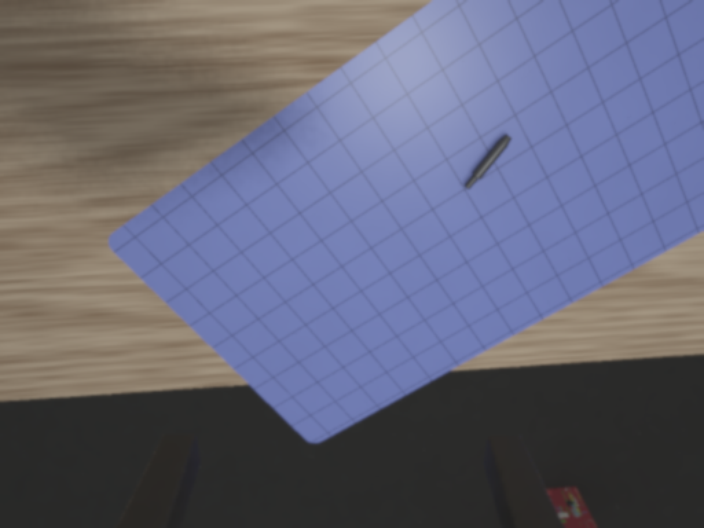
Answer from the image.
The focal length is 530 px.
Looking at the spot at <290, 10> and the spot at <597, 513>, what sits nearer the lens is the spot at <290, 10>.
Measured point to point, the spot at <146, 187> and the spot at <597, 513> are 2.037 metres apart.
The estimated distance from the spot at <483, 475> to the plug @ <488, 160> is 1.600 metres.
From where the picture was taken, the spot at <212, 338> is about 0.450 metres away.
In this image, the depth of the spot at <160, 421> is roughly 1.548 metres.
Seen from the camera, of the spot at <146, 187> and the spot at <380, 363> the further one is the spot at <380, 363>.
The camera depth at the plug @ <488, 160> is 0.385 metres.
